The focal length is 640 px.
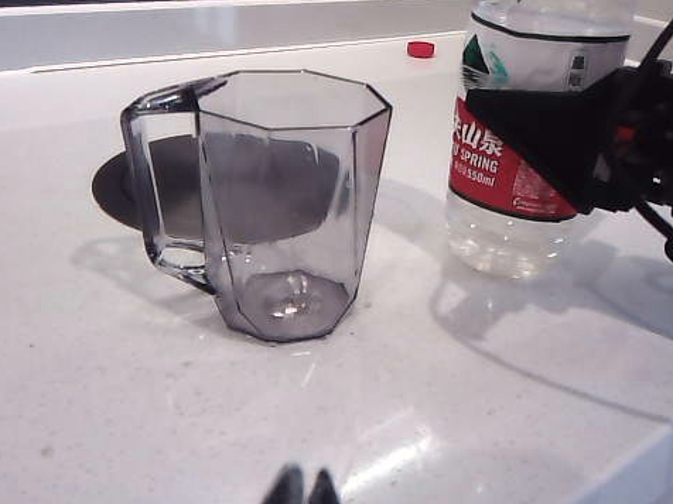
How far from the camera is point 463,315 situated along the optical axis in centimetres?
30.8

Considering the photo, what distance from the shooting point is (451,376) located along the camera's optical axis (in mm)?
270

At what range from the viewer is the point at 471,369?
275mm

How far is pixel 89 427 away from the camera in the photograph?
0.782 feet

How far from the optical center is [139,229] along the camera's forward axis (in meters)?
0.363

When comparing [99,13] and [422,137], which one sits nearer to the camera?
[422,137]

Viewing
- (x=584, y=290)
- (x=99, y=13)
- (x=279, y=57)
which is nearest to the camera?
(x=584, y=290)

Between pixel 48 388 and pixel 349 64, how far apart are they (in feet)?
1.772

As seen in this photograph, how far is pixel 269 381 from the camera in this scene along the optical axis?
262 millimetres

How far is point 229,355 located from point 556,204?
0.166 m

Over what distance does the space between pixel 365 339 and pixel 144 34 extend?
0.523 m

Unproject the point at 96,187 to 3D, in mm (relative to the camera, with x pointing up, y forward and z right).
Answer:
(40, 404, -147)

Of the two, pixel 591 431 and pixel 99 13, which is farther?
pixel 99 13

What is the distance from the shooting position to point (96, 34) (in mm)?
658

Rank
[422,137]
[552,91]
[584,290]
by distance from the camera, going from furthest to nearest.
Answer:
1. [422,137]
2. [584,290]
3. [552,91]

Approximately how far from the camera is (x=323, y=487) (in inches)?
8.63

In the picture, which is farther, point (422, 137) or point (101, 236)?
point (422, 137)

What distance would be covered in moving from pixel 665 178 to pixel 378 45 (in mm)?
580

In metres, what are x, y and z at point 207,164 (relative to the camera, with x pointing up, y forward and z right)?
(0.033, 0.246, -0.049)

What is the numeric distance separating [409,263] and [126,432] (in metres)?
0.170

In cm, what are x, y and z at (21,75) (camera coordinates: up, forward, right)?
(16.0, 59.3, -28.3)

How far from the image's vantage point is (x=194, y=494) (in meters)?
0.215

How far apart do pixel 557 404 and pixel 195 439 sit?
0.142m
